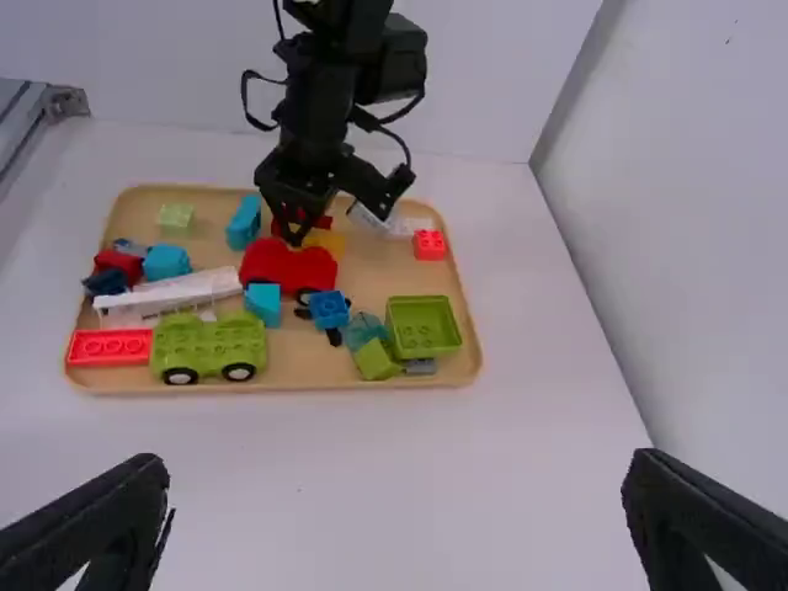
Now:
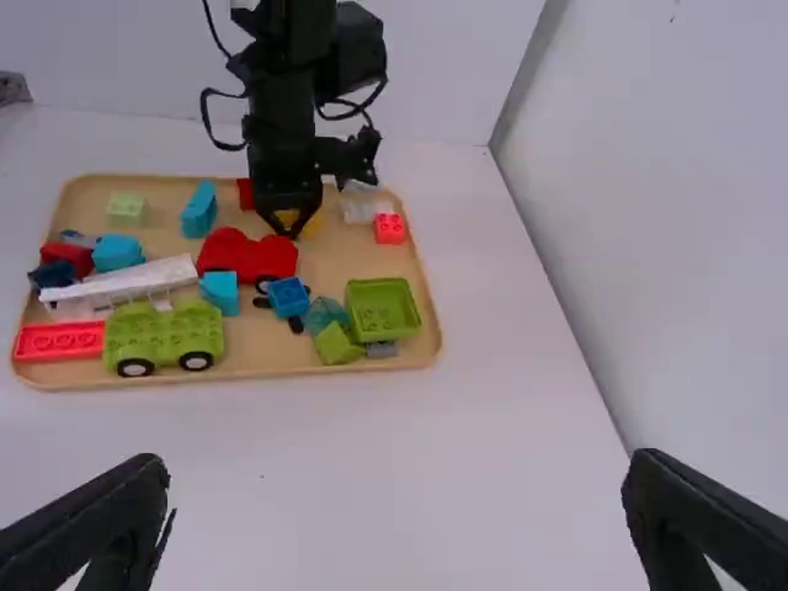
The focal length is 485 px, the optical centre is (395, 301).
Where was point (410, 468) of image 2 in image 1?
[448, 489]
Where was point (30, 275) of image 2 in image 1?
[84, 282]
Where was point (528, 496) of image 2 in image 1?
[568, 524]
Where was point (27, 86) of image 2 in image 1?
[86, 101]
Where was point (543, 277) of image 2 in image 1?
[584, 298]
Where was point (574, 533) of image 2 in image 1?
[615, 566]
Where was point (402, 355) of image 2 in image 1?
[440, 373]
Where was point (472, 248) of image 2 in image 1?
[511, 266]
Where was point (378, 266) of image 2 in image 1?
[418, 282]
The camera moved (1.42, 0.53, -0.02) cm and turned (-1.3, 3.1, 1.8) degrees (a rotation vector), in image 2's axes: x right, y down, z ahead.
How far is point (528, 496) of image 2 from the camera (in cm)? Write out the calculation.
In image 1: (568, 524)
Lens distortion: small
Without the rotation = (568, 524) rotated by (1.3, -3.1, -1.8) degrees = (544, 502)
Disparity in x = 544 - 528 = 16 px
Pixels from centre = 544 - 395 = 149 px
Depth = (focal length * move right - pixels from centre * move ahead) / disparity = (485 * 1.42 - 149 * (-0.02)) / 16 = (688.7 - (-2.98)) / 16 = 691.68 / 16 = 43.2 cm
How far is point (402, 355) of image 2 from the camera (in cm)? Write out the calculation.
In image 1: (440, 373)
Lens distortion: small
Without the rotation = (440, 373) rotated by (1.3, -3.1, -1.8) degrees = (416, 361)
Disparity in x = 416 - 402 = 14 px
Pixels from centre = 416 - 395 = 21 px
Depth = (focal length * move right - pixels from centre * move ahead) / disparity = (485 * 1.42 - 21 * (-0.02)) / 14 = (688.7 - (-0.42)) / 14 = 689.12 / 14 = 49.2 cm
